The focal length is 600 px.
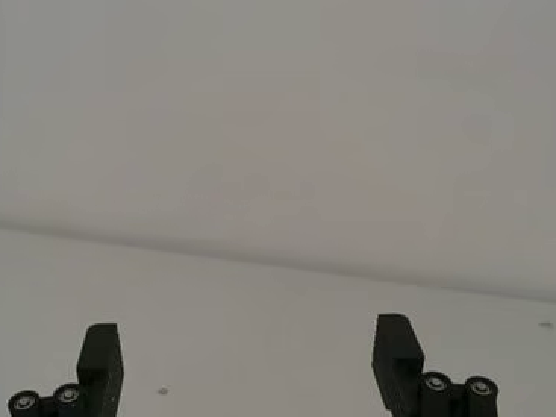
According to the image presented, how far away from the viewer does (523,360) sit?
16.35 inches

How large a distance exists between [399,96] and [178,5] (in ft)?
0.570

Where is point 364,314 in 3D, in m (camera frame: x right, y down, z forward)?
(0.063, 0.079, 0.444)

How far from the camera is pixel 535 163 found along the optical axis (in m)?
0.462

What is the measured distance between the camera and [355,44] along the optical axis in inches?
17.28

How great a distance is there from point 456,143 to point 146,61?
9.54 inches

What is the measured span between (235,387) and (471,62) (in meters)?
0.276

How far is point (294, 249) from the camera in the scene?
51.6 cm

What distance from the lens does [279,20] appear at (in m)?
0.437

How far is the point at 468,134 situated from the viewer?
45.8cm

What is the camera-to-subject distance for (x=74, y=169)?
507 millimetres

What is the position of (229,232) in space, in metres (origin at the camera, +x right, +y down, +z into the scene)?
(-0.043, 0.021, 0.517)

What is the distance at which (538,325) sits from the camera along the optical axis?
455 millimetres

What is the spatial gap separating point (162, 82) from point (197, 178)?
0.082 m

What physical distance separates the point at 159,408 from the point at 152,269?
153 mm

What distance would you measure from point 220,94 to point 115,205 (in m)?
0.139

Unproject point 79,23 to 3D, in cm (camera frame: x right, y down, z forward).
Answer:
(-15.1, -14.0, 45.3)

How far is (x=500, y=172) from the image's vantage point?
467mm
